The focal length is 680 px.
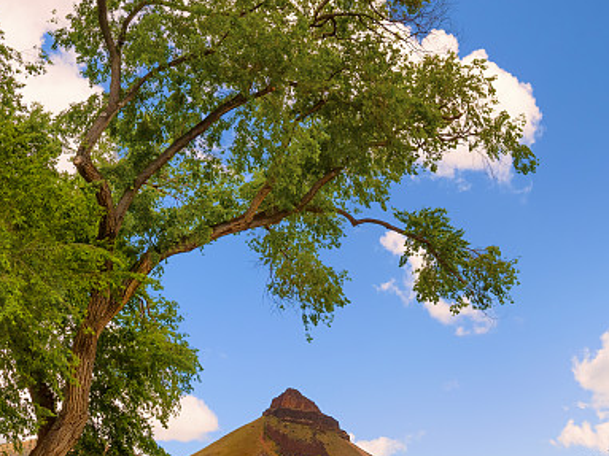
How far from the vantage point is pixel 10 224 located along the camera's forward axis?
45.0 feet

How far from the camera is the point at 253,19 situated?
14.9m

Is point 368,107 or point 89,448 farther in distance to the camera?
point 89,448

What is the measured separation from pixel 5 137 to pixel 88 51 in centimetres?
502

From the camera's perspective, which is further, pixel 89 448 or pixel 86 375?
pixel 89 448

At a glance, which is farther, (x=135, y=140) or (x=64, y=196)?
(x=135, y=140)

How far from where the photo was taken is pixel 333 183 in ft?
61.2

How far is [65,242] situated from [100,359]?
16.1 ft

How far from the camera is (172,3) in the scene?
16402mm

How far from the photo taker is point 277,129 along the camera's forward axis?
16.1m

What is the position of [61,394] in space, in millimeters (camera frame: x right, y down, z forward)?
(-5474, 3774, 16279)

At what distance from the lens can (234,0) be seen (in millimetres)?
16633

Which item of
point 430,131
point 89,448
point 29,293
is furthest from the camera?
point 89,448

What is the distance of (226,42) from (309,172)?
146 inches

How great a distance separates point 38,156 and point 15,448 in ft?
30.4

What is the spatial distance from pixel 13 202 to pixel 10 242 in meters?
1.00

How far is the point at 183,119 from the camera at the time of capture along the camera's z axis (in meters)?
17.4

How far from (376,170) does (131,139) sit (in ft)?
20.9

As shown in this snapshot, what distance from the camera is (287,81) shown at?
15.5m

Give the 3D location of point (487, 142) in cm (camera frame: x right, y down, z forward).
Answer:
(465, -219, 1690)

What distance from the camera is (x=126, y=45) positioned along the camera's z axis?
1700cm

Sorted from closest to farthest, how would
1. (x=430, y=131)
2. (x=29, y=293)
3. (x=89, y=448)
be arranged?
(x=29, y=293) < (x=430, y=131) < (x=89, y=448)

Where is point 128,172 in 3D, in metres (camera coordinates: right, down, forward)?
(-4.20, -1.37, 16.95)
